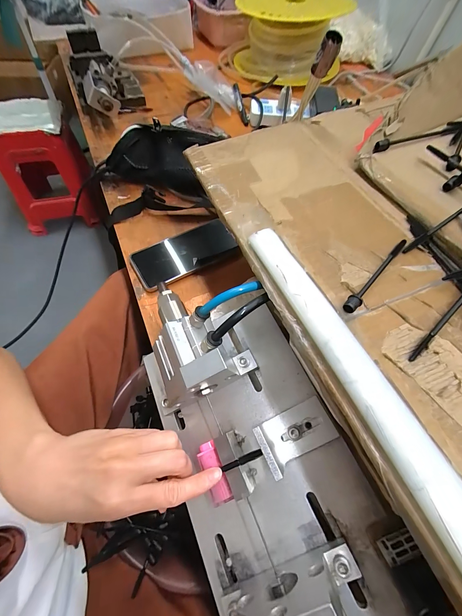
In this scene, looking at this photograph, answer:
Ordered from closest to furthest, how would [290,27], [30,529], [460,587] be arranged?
[460,587] → [30,529] → [290,27]

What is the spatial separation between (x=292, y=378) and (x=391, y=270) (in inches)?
5.19

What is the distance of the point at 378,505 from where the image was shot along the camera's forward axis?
0.699 ft

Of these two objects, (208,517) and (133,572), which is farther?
(133,572)

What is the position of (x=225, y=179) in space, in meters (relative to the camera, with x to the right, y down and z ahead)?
(-0.008, -0.148, 0.298)

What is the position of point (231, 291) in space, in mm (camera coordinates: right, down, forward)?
(-1, -14, 226)

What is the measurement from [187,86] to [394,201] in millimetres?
688

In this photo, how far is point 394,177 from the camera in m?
0.278

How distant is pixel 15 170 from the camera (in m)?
1.166

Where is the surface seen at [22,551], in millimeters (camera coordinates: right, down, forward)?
(-208, 242, 250)

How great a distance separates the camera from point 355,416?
16.8cm

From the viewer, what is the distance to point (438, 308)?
8.31 inches

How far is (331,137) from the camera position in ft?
1.095

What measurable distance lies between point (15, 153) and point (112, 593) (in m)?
1.530

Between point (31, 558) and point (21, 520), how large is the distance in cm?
3.6

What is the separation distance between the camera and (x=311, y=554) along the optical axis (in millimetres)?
210

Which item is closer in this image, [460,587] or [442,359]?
[460,587]

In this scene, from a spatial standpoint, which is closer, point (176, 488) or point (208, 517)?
point (176, 488)

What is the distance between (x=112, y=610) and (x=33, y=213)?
63.51 inches

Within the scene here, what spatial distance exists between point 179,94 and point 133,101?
0.155m

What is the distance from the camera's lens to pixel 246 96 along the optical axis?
25.38 inches

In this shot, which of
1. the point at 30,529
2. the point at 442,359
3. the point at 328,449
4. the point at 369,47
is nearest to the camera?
the point at 442,359

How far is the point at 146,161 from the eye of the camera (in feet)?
1.509
